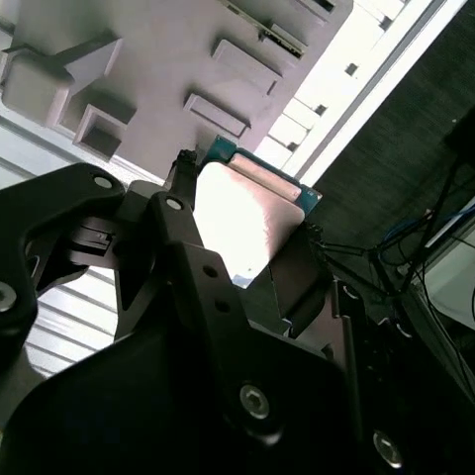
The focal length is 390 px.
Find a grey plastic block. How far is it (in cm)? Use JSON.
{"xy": [229, 54], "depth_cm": 30.3}
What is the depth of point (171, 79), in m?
0.325
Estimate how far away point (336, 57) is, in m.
0.319
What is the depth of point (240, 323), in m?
0.077
